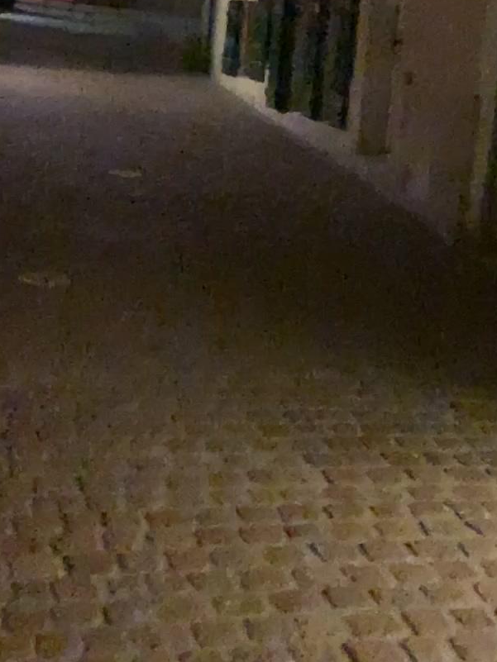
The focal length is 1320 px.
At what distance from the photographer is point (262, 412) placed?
3.86 metres

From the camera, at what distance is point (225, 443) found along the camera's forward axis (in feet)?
11.8

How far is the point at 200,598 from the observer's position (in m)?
2.75

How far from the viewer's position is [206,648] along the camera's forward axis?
8.41ft

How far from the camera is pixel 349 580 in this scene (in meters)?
2.87
